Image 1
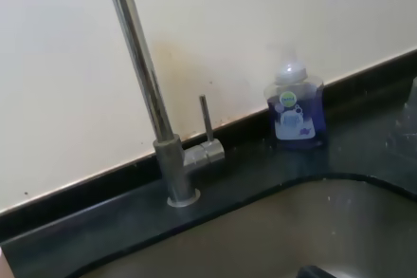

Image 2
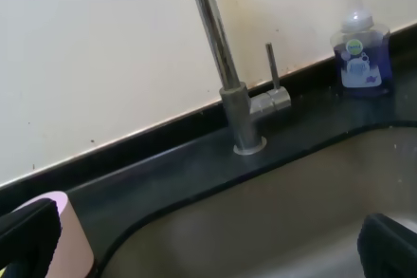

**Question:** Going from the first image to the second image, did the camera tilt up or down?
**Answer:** down

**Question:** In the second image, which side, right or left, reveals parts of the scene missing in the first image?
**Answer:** left

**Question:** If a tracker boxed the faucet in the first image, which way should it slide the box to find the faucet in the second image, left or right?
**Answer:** right

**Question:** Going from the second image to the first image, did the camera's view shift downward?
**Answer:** no

